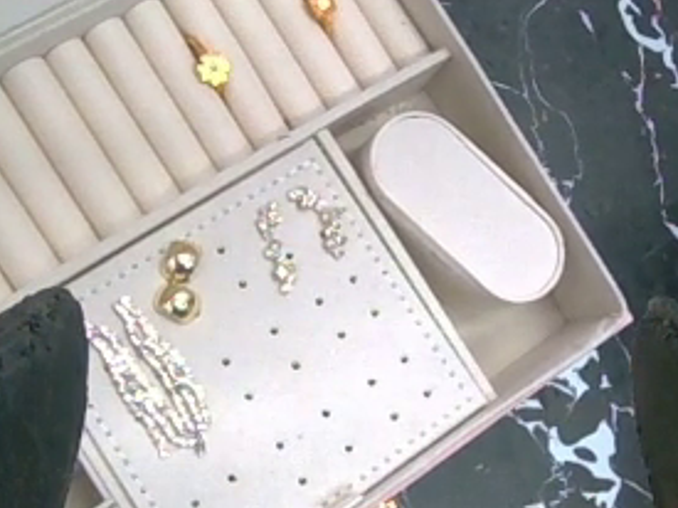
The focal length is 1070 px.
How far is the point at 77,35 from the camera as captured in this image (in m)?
0.322

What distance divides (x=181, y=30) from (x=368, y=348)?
0.372 ft

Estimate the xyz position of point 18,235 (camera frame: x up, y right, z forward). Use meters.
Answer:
(0.006, -0.092, 0.310)

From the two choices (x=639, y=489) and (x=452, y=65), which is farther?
(x=639, y=489)

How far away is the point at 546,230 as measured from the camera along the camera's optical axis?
0.327 metres

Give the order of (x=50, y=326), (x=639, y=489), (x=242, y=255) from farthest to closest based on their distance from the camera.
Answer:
(x=639, y=489) → (x=242, y=255) → (x=50, y=326)

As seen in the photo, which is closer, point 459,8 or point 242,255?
point 242,255

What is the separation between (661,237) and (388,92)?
0.524ft

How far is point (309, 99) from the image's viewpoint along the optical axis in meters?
0.333

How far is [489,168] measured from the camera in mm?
326

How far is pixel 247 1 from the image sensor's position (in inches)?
13.13

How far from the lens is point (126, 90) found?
323 millimetres

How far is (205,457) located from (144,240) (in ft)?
0.211

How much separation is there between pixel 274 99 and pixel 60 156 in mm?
67

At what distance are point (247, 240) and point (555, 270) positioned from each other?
9.4cm

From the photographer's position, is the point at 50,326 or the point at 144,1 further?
the point at 144,1

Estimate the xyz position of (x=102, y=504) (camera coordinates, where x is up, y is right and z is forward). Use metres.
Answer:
(-0.069, -0.066, 0.303)

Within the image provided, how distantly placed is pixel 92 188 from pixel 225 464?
89mm

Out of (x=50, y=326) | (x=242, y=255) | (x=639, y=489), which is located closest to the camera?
(x=50, y=326)

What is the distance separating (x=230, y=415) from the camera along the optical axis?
0.307 m

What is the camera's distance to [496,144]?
334mm

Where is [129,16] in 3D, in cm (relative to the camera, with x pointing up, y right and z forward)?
(7.3, -6.4, 32.5)

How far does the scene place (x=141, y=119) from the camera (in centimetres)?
32.3
